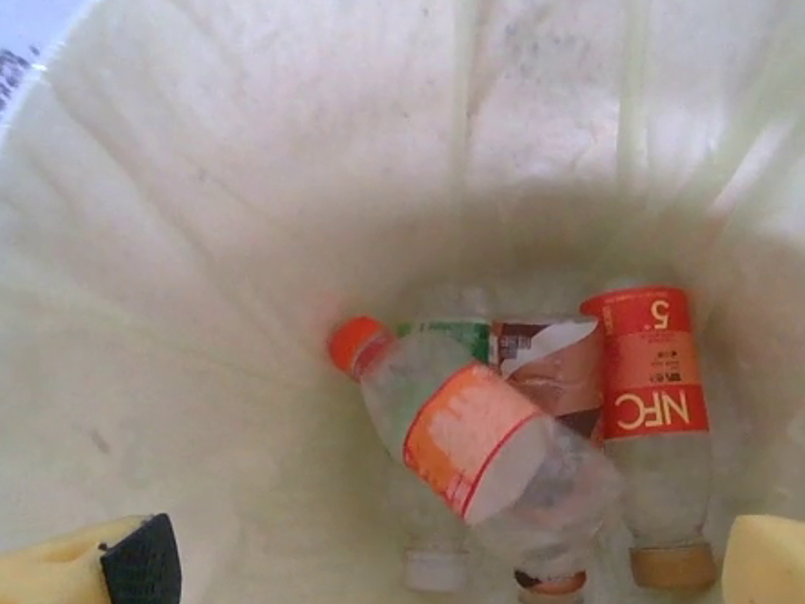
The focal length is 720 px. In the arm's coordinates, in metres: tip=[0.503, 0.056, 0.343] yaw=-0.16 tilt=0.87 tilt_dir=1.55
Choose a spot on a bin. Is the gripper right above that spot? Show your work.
Bin: pixel (102, 292)
Going straight down, the gripper lands at: (537, 575)
Error right in the image: about -0.112 m
Error up in the image: about 0.073 m
Image right, in the arm's axes = (cos(yaw), sin(yaw)) = (cos(-0.16), sin(-0.16)) = (0.987, -0.159)
Image up, in the arm's axes = (-sin(yaw), cos(yaw)) = (0.159, 0.987)
Move = error right * image right + error up * image up = -0.112 * (0.987, -0.159) + 0.073 * (0.159, 0.987) = (-0.099, 0.090) m
New position = tip + move = (0.503, 0.056) + (-0.099, 0.090) = (0.404, 0.146) m
Length of the move = sqrt((-0.099)^2 + 0.090^2) = 0.134 m
Lined up (within 0.02 m)? 0.134 >= 0.02, so no
